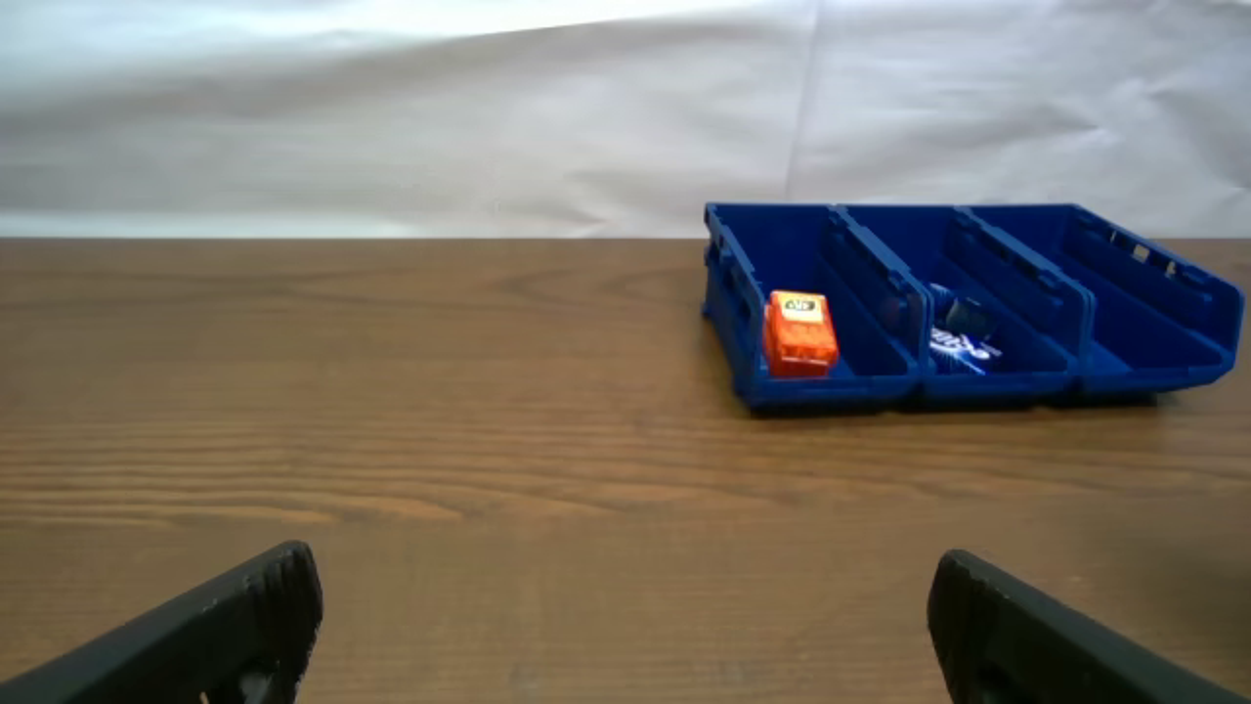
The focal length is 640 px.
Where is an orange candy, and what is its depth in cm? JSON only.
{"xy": [802, 345], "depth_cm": 37.9}
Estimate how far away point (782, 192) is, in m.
0.588
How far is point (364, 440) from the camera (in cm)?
36.1
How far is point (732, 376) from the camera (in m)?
0.427
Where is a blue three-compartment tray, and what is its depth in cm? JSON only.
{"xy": [1119, 321], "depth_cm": 43.6}
